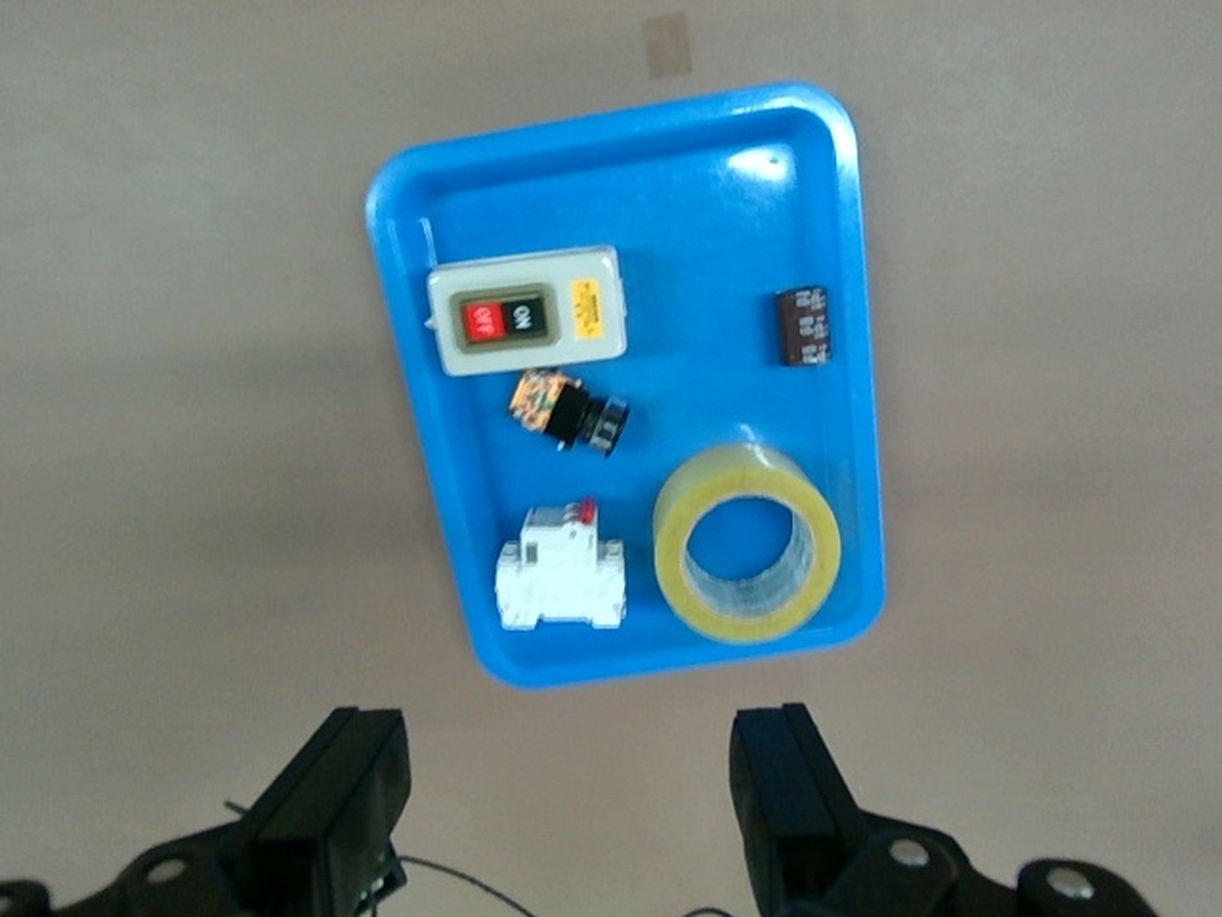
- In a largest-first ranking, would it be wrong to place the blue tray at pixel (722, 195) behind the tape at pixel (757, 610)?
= yes
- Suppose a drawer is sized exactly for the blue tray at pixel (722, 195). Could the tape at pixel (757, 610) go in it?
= yes
